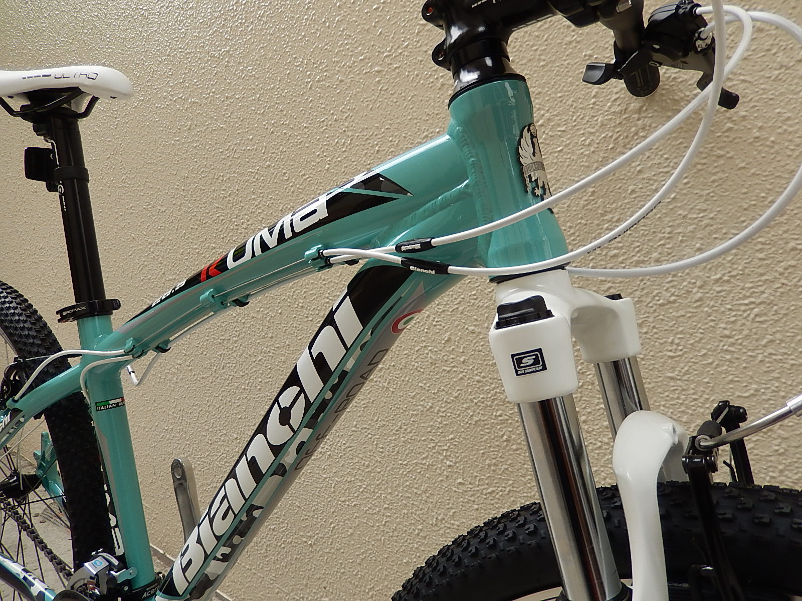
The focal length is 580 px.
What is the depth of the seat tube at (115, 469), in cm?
66.8
